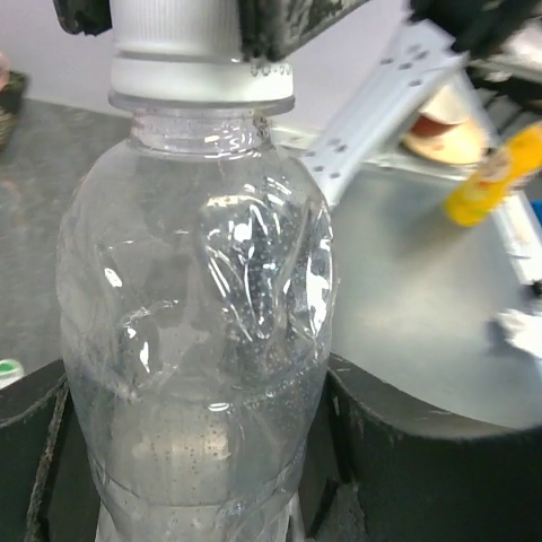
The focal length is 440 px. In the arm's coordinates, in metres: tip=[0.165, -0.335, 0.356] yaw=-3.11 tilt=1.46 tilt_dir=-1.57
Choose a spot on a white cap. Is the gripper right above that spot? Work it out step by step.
White cap: at (178, 45)
Where the gripper would land: (201, 327)
Gap right in the image ≈ -0.021 m
Gap up in the image ≈ -0.005 m, after correcting for the viewing angle (in raw pixels, the point is above the landing spot)
Image right, in the arm's axes = (cos(yaw), sin(yaw)) = (cos(-3.11), sin(-3.11)) = (-1.000, -0.032)
Image up, in the arm's axes = (-sin(yaw), cos(yaw)) = (0.032, -1.000)
Move = gap right × image right + gap up × image up = -0.021 × (-1.000, -0.032) + (-0.005) × (0.032, -1.000) = (0.021, 0.006) m
Target = tip + move = (0.165, -0.335) + (0.021, 0.006) = (0.186, -0.329) m
Length of the move = √(0.021² + 0.006²) = 0.022 m
Lined up (within 0.02 m)? 0.022 ≥ 0.02, so no
